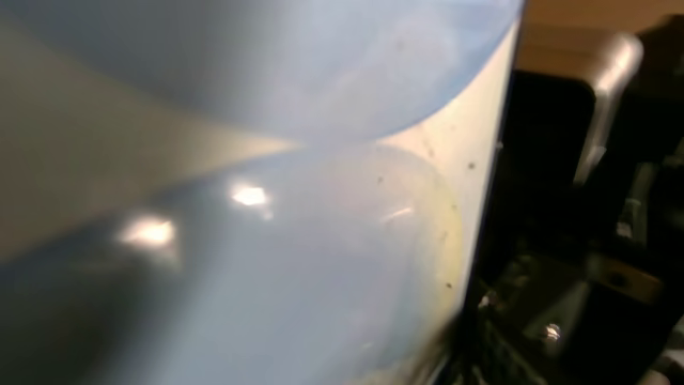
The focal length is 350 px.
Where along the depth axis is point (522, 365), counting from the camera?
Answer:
0.060 m.
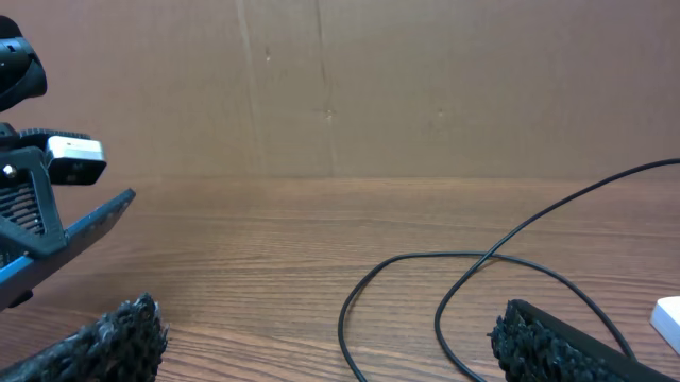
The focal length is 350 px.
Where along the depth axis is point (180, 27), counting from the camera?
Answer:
0.611 m.
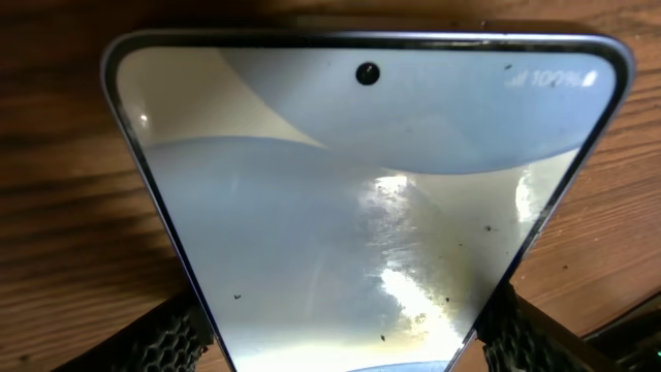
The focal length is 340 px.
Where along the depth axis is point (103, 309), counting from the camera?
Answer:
0.089 m.
